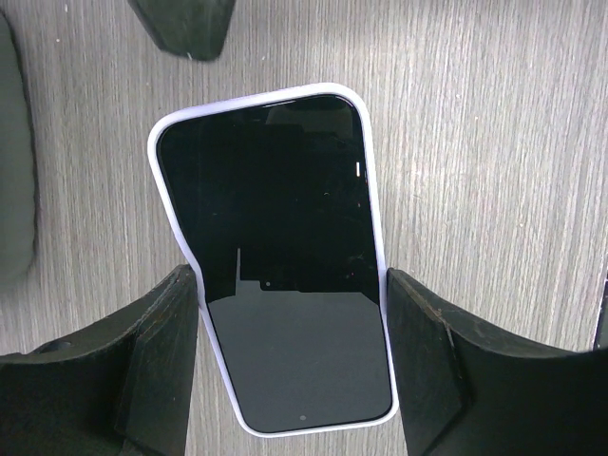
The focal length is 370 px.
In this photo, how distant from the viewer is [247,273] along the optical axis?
141 mm

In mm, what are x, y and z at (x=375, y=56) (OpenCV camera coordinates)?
(45, -110, 235)

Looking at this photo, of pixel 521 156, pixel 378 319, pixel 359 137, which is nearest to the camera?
pixel 359 137

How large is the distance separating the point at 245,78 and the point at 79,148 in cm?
13.1

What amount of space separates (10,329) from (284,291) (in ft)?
0.91

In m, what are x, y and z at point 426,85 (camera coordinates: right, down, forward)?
(0.077, -0.092, 0.234)

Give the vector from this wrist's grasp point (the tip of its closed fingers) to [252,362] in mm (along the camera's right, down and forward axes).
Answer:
(-19, 37, 7)

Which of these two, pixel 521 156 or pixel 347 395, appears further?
pixel 521 156

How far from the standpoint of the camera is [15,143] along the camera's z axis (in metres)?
0.24

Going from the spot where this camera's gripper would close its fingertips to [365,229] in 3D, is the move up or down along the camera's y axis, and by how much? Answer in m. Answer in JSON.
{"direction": "up", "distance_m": 0.018}

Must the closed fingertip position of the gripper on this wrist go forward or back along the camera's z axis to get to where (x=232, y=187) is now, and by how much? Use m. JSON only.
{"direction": "back", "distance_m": 0.021}

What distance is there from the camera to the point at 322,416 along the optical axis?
169 millimetres

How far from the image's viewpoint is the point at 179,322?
110mm

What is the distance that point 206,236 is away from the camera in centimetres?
13.5

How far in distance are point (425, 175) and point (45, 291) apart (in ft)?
0.97

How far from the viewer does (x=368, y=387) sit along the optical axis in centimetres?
16.2

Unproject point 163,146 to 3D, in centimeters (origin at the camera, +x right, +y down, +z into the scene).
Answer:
(-4.7, -2.7, 12.3)

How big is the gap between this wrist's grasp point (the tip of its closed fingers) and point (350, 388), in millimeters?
57

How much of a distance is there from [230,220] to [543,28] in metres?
0.23

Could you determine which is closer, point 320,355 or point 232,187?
point 232,187

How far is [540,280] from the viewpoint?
0.25 metres

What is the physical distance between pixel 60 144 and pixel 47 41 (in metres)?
0.07

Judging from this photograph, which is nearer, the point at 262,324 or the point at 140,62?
the point at 262,324

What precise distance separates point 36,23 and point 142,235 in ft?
0.53

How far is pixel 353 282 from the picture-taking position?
142mm

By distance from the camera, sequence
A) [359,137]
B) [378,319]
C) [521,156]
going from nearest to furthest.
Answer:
1. [359,137]
2. [378,319]
3. [521,156]

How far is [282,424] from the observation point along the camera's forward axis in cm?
17.1
